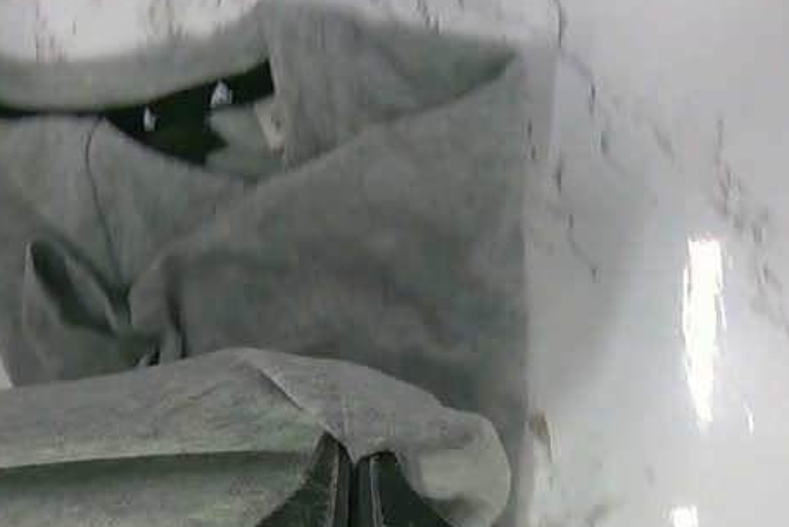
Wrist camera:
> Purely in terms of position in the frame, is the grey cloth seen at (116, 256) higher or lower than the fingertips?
The grey cloth seen at (116, 256) is higher in the frame.
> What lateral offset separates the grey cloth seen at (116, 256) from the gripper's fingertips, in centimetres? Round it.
Estimate: 10 centimetres left.
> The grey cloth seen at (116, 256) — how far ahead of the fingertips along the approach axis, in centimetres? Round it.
12 centimetres more.
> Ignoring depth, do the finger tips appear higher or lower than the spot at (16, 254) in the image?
In the image, the finger tips appear lower than the spot at (16, 254).
